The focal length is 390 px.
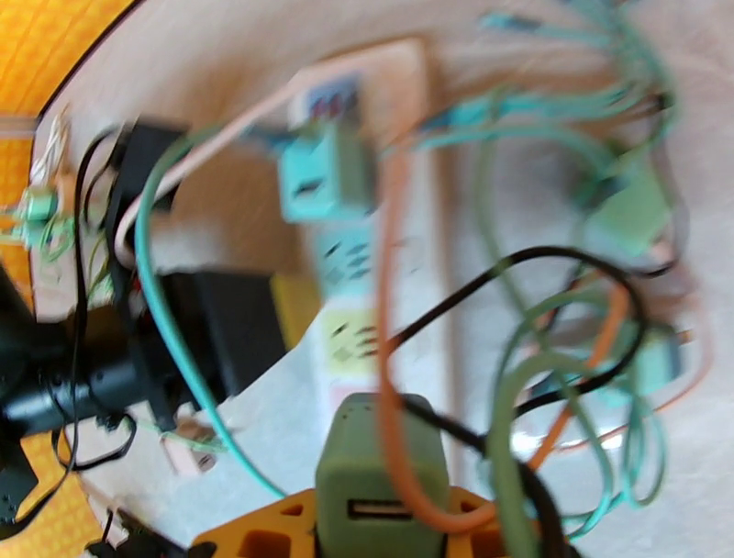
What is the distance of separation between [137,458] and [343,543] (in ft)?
1.539

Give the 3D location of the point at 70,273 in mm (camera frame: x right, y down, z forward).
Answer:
(-417, -36, 390)

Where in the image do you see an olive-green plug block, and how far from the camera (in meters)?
(376,458), 0.067 meters

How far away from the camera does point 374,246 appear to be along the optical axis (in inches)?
7.39

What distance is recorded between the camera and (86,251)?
358 millimetres

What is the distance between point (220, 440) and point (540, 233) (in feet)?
0.970

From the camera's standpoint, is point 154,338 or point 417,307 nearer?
point 154,338

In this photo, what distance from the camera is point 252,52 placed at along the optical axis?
0.754 ft

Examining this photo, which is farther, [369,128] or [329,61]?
[329,61]

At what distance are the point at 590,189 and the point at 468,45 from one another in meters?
0.105

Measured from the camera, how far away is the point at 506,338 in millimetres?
200

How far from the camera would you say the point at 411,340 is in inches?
7.45

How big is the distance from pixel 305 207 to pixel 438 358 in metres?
0.094

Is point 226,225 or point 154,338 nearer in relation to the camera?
point 154,338

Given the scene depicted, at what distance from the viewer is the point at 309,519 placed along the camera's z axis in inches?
2.82

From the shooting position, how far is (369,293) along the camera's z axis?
7.59 inches

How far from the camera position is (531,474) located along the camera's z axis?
6.3 cm

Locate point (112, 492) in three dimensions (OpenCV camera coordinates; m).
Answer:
(-0.459, 0.330, 0.473)
